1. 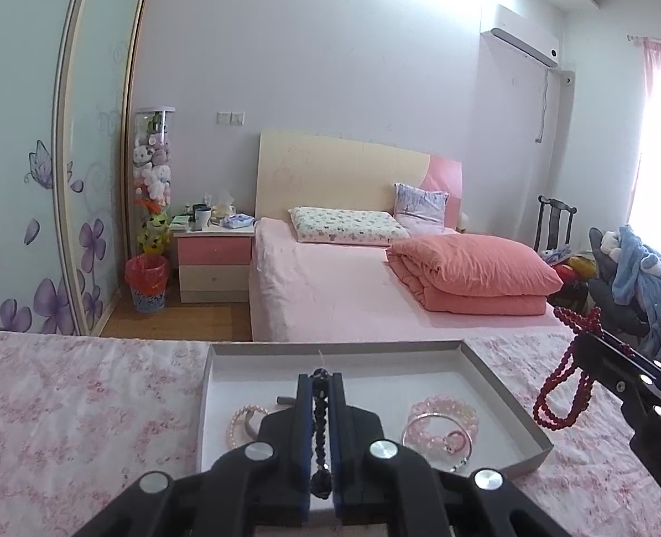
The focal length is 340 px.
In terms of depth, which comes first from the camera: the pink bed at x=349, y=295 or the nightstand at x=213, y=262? the pink bed
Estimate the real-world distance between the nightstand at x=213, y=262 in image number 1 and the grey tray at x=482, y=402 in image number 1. 5.8 feet
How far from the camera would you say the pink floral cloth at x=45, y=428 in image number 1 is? 0.7 feet
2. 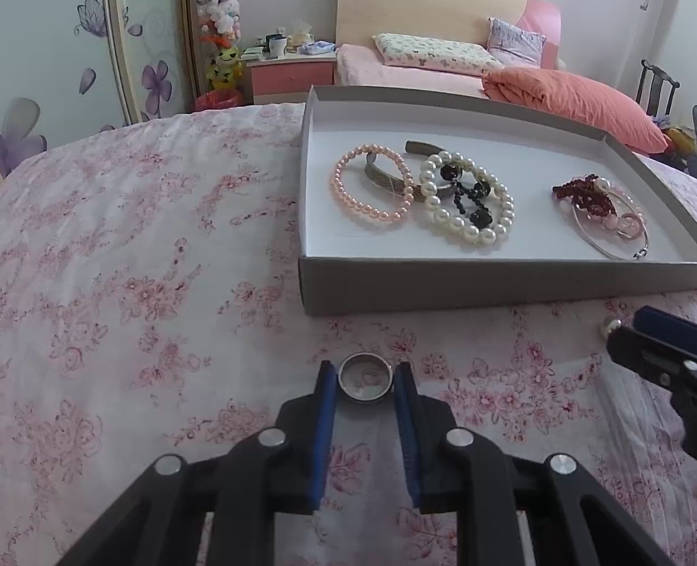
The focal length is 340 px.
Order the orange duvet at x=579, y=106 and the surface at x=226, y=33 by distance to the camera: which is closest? the orange duvet at x=579, y=106
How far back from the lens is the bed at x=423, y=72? 4.4 feet
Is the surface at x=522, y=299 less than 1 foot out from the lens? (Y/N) Y
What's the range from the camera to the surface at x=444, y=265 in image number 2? 0.4 feet
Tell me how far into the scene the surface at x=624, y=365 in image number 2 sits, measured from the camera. 0.4 feet
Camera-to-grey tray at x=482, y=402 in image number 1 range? 1.2 feet
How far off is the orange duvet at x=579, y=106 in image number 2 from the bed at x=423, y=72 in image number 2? 2.5 feet
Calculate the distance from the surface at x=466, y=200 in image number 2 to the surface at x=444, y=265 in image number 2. 0.3 feet
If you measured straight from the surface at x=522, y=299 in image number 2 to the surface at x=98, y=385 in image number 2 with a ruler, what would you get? 0.7 feet
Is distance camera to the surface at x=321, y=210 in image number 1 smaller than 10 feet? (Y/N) Y
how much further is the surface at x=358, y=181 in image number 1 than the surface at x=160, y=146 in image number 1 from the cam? 1.7 feet
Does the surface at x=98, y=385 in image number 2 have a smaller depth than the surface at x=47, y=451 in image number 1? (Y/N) Y
